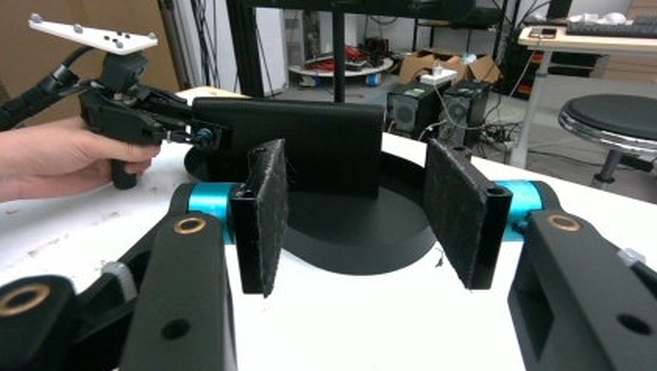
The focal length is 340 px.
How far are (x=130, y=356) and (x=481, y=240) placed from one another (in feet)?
0.230

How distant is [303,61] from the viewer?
298.4 cm

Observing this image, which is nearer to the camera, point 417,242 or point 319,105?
point 417,242

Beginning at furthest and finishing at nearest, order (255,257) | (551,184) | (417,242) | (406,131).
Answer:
(406,131) → (551,184) → (417,242) → (255,257)

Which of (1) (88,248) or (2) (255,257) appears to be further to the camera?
(1) (88,248)

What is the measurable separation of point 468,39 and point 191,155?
295.2 centimetres

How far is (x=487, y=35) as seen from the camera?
2.654m

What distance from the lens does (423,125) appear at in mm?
1633

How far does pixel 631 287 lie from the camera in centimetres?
5.3

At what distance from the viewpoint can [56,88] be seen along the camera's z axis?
30.8 centimetres

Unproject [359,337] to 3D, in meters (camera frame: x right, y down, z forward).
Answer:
(0.020, 0.098, 0.217)

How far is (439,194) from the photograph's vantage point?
102 mm

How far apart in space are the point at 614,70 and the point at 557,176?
54.5cm

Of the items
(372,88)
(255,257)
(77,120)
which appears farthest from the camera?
(372,88)

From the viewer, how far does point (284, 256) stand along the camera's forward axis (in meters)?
0.281

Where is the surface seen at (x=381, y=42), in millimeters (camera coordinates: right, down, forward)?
(503, -1353, 3202)

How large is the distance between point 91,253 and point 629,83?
1.874 m

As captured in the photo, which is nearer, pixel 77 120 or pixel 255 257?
pixel 255 257

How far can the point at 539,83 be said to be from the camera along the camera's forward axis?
1.478 meters

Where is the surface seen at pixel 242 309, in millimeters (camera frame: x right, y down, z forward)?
(-60, 87, 238)

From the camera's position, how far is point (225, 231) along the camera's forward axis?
8.5 cm

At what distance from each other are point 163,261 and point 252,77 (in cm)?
153.3

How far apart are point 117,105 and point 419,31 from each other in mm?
3187
